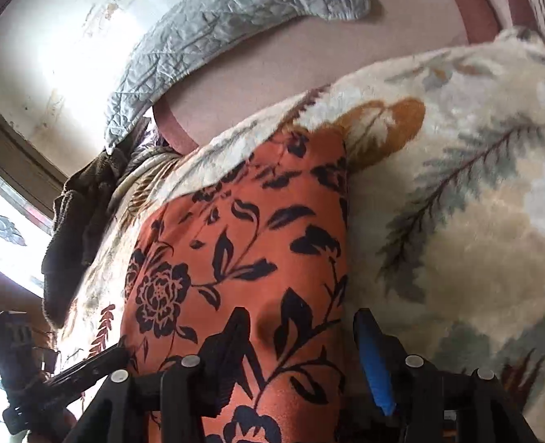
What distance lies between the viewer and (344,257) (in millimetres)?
130

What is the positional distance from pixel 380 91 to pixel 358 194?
17.5 cm

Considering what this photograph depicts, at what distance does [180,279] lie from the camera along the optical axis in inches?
6.77

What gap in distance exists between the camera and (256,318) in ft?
0.37

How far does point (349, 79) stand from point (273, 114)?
5.34 inches

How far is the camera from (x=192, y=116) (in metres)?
0.49

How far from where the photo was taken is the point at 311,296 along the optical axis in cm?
11.0

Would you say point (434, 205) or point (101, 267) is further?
point (101, 267)

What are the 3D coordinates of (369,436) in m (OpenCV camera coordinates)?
(0.046, 0.107, 0.084)

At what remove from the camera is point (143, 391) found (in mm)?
61

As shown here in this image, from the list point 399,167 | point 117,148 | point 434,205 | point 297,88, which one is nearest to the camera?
point 434,205

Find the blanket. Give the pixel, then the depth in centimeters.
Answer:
(498, 223), 11.0 centimeters

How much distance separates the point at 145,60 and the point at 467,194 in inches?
20.78

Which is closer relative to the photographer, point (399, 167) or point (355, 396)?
point (355, 396)

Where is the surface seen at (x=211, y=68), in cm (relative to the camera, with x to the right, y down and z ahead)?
(-12.3, -29.4, 41.0)

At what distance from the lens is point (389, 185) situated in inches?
7.07

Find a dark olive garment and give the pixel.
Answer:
(76, 236)

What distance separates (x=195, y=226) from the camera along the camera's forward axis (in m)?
0.20

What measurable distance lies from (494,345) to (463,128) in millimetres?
178
